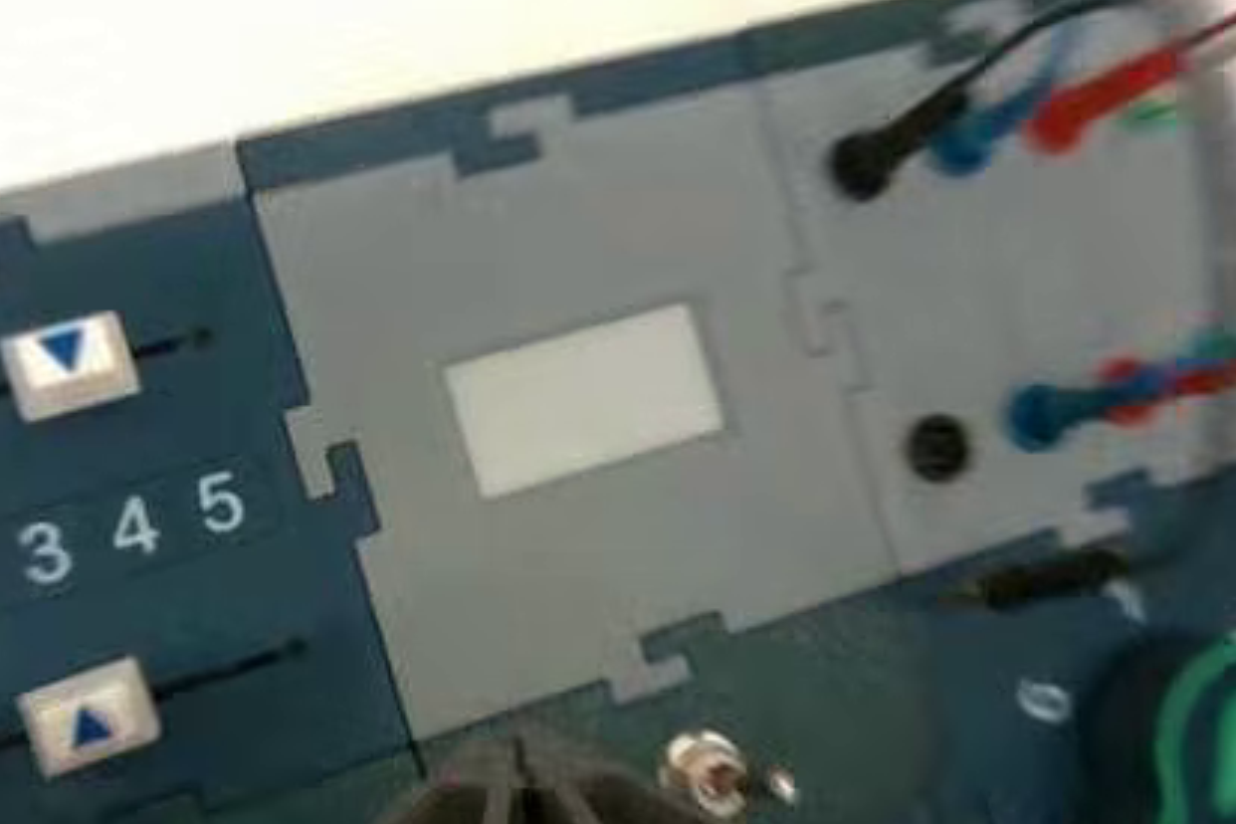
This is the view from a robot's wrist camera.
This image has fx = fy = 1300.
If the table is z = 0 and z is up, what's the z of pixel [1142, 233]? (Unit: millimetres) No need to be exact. 85
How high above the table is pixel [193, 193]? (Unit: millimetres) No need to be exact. 85
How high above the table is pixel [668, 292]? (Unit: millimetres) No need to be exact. 84
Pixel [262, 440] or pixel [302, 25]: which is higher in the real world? pixel [262, 440]
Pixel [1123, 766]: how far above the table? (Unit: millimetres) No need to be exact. 96
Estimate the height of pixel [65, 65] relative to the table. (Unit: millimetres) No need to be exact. 0
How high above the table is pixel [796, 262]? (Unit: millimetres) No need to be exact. 85
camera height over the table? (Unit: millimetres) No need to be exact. 308
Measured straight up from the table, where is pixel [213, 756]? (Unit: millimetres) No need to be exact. 85
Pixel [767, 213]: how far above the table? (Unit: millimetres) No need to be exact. 85
